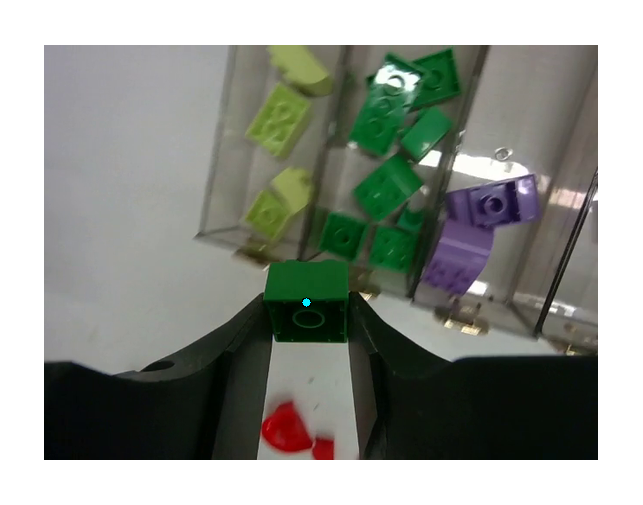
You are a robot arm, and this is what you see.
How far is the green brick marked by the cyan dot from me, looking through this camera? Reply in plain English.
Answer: Roughly 137 millimetres.
